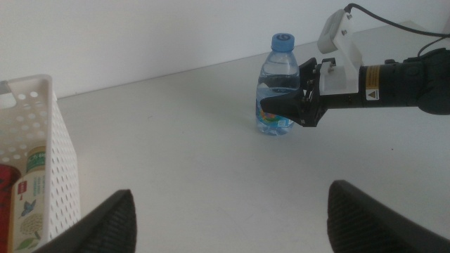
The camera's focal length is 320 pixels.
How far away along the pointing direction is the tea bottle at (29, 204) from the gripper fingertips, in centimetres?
21.3

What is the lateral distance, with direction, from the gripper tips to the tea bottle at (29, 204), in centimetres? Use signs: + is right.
-22.9

